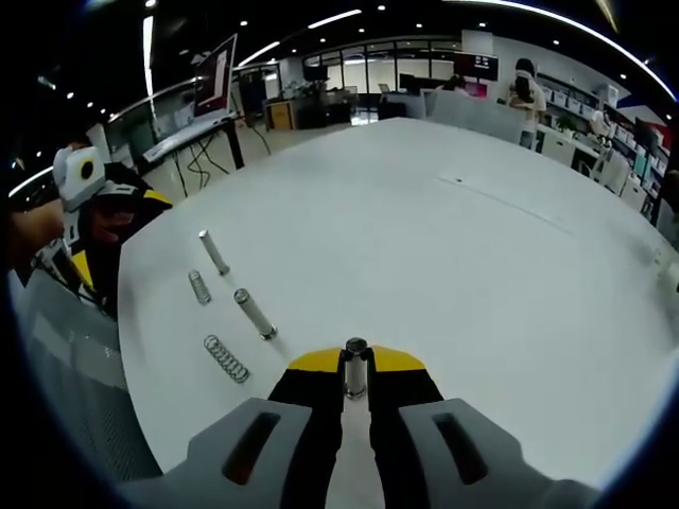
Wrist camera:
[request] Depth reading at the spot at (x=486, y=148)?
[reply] 57.4 cm
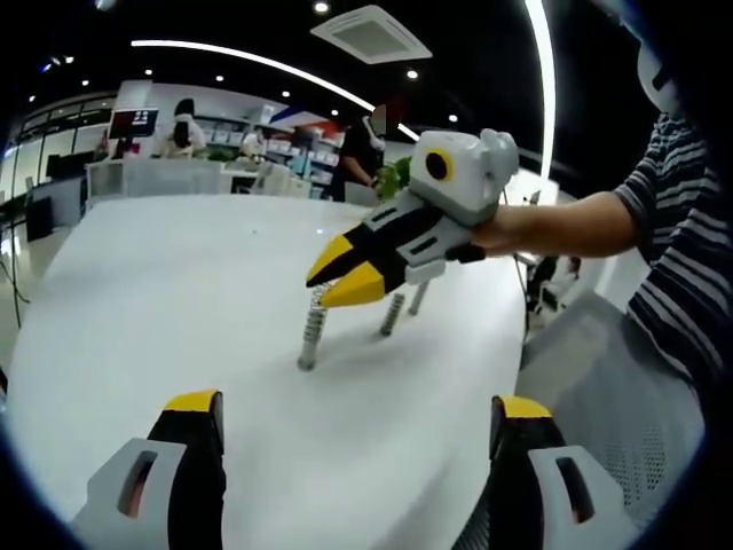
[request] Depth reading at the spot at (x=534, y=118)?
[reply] 240.8 cm
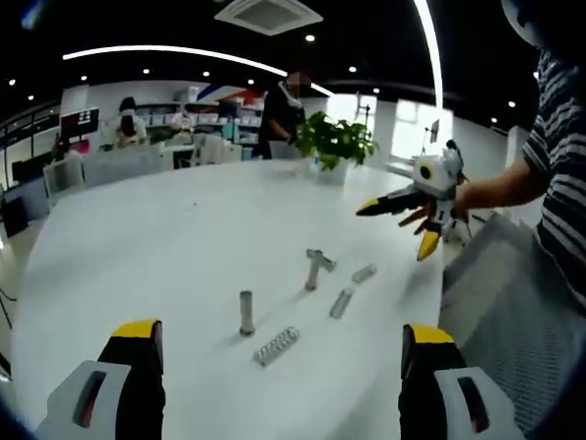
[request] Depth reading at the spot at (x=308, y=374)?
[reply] 15.6 cm
